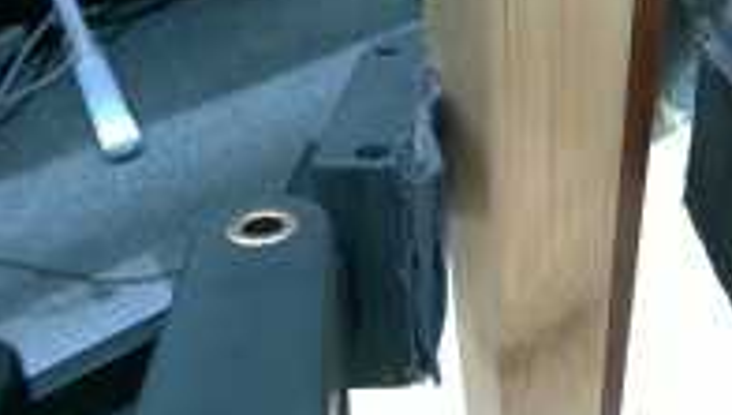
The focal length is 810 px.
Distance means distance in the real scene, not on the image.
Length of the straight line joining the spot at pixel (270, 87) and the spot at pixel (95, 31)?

about 0.504 m

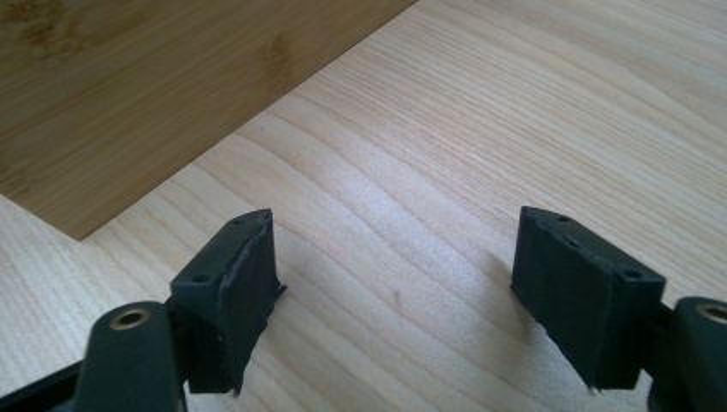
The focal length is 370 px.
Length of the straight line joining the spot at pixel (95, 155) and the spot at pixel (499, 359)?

about 0.119 m

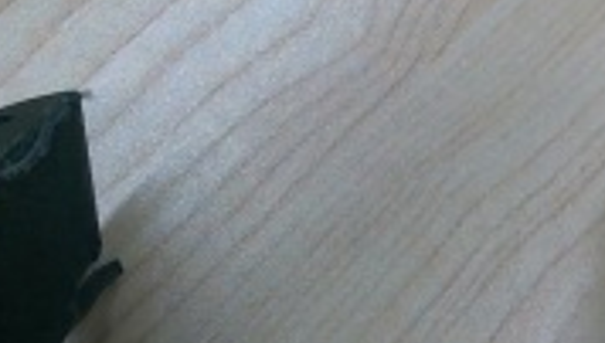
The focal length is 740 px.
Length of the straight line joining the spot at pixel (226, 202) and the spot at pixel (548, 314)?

about 0.046 m

